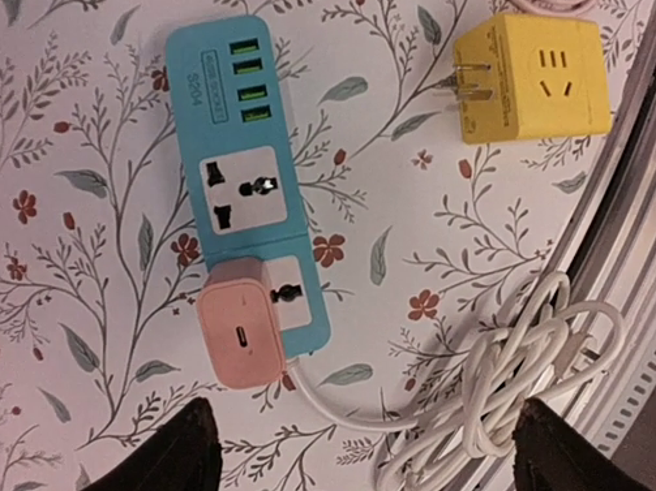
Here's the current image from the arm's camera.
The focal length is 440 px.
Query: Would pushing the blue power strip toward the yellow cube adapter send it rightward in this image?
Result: yes
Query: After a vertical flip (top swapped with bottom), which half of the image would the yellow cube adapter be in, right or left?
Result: right
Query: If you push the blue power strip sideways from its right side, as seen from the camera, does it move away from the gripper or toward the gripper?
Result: away from the gripper
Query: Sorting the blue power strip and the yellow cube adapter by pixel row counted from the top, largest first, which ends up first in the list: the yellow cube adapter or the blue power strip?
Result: the blue power strip
